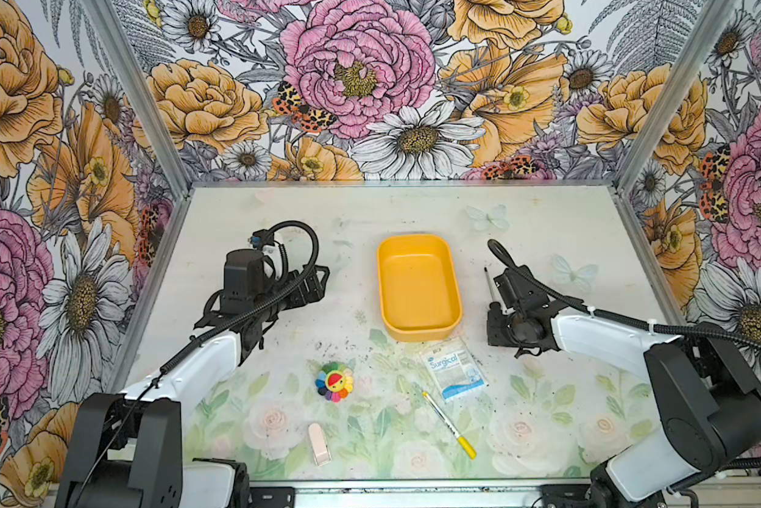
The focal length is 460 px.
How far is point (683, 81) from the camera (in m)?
1.015
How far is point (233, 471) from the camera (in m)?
0.658
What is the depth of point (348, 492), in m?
0.788
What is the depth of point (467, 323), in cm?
98.1
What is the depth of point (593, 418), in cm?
85.4
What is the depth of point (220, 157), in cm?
121.7
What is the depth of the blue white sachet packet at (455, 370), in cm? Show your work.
True size: about 9.8 cm
Endpoints: (443, 347), (467, 394)
Size in the image = sqrt((467 - 443)^2 + (394 - 347)^2) = 53 px
Distance from the camera = focal length * true size / size in the image = 460 * 9.8 / 53 = 85.1 cm
